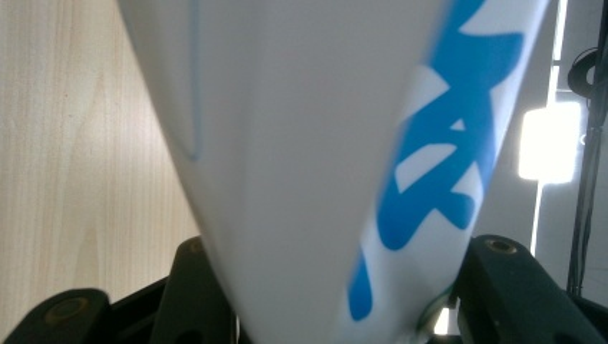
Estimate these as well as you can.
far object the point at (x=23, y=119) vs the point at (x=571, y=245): point at (x=571, y=245)
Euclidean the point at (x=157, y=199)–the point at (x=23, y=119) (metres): 0.12
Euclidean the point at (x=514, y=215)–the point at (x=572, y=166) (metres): 0.30
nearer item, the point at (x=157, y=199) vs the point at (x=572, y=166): point at (x=157, y=199)
